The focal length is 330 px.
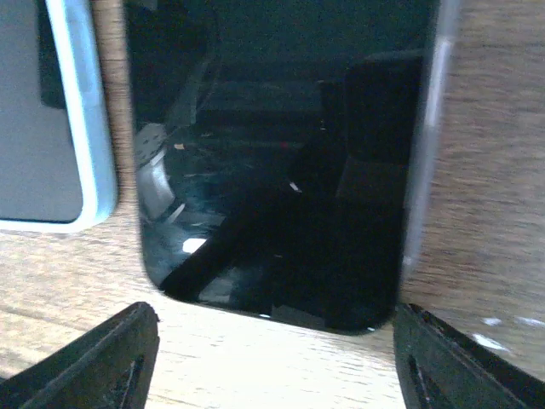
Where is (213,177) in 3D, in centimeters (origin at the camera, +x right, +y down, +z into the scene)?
(-1.4, -0.7, 8.2)

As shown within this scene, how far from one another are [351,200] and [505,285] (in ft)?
0.166

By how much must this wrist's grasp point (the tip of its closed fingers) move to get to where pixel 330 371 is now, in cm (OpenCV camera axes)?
(1.8, 2.1, 1.3)

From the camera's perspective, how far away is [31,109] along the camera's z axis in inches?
3.99

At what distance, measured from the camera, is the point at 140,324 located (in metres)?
0.089

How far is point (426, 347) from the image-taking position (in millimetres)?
81

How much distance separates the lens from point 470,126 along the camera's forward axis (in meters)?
0.080

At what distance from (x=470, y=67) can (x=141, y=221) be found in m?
0.091

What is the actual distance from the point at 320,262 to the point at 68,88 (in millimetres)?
86

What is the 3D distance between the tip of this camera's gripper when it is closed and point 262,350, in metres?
0.025

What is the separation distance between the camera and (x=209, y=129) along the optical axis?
0.079 meters

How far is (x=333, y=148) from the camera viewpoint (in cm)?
7.3

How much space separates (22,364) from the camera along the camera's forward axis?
158 millimetres

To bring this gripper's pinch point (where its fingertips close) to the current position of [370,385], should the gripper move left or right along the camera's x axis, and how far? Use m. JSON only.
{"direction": "right", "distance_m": 0.030}

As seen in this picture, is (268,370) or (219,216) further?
(268,370)

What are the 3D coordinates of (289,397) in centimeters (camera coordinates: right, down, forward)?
(0.7, 6.8, 11.6)

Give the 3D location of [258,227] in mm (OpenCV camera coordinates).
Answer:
(-3, 6, 81)

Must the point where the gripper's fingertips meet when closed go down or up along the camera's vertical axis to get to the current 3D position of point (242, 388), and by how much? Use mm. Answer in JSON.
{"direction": "down", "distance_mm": 33}

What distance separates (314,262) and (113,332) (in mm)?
49

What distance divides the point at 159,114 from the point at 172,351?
91 mm

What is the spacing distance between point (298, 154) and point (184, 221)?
35 mm

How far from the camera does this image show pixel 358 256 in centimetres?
7.7

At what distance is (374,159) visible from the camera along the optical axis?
2.79 inches

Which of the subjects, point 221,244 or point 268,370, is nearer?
point 221,244

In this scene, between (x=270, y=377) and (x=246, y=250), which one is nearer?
(x=246, y=250)
